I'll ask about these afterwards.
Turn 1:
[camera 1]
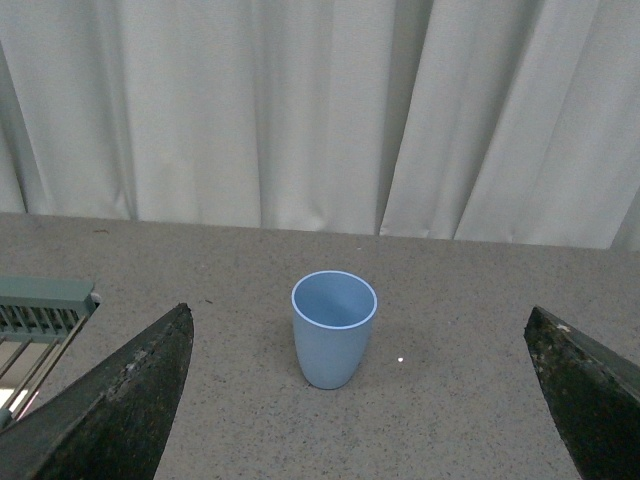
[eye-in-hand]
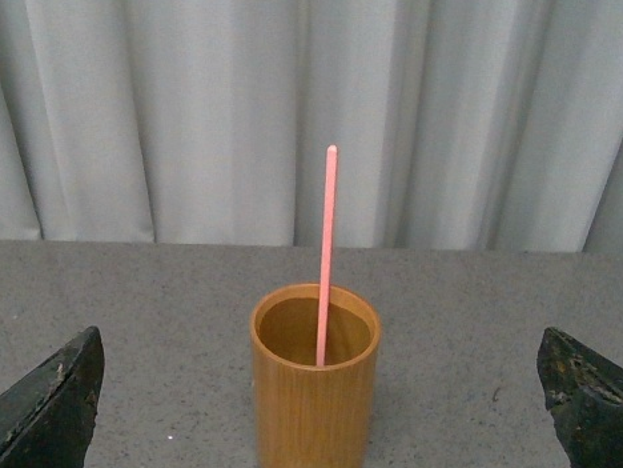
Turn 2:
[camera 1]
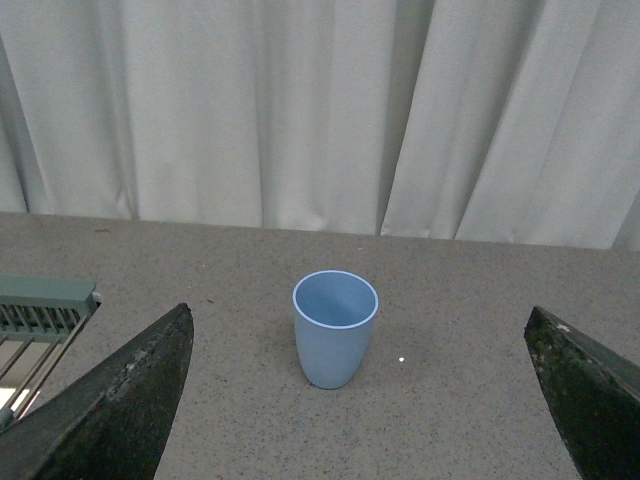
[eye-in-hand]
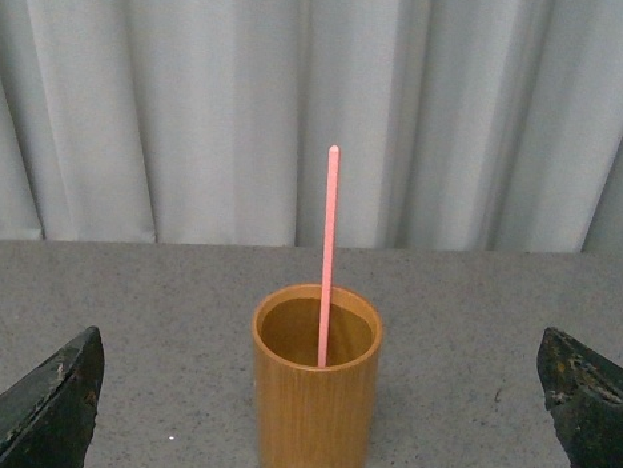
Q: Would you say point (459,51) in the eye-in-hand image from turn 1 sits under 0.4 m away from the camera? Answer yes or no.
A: no
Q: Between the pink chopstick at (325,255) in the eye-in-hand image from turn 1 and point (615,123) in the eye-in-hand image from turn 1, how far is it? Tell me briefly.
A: approx 0.412 m
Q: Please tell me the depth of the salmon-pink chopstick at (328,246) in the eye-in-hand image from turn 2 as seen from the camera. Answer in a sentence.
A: I'd say 0.363 m.
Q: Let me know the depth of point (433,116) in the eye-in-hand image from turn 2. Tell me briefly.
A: Looks like 0.623 m.
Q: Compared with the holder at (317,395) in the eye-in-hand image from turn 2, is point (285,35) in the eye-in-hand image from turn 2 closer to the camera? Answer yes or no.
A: no
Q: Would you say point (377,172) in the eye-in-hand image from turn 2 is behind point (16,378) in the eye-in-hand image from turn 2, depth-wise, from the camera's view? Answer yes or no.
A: yes
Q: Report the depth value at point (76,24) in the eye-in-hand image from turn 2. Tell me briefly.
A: About 0.484 m.
